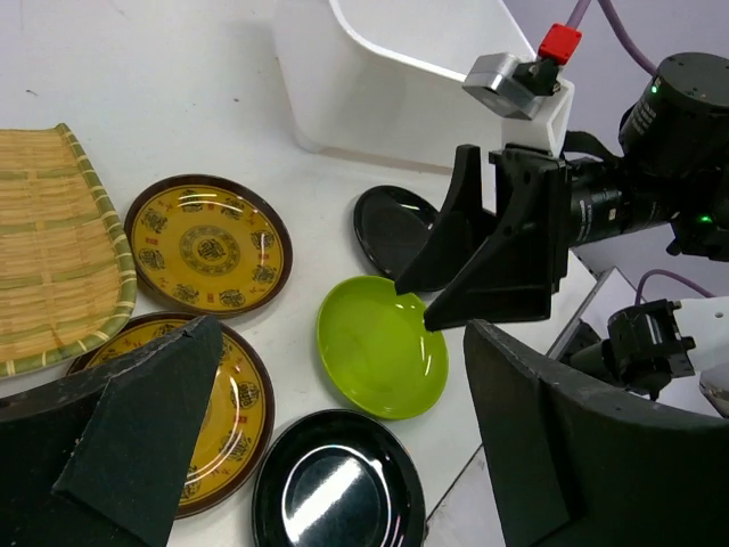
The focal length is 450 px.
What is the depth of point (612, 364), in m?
0.520
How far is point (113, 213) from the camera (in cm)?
35.4
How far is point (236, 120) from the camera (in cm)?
51.8
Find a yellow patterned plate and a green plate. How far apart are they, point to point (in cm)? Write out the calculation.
Yellow patterned plate: at (211, 245), depth ≈ 42.0 cm
Green plate: at (381, 356), depth ≈ 44.8 cm
Difference across the image ≈ 19.4 cm
Depth difference = 44.8 - 42.0 = 2.8 cm
Distance = √(difference across the image² + depth difference²) = √(19.4² + 2.8²) = 19.6 cm
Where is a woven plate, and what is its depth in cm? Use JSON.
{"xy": [66, 262], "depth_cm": 33.8}
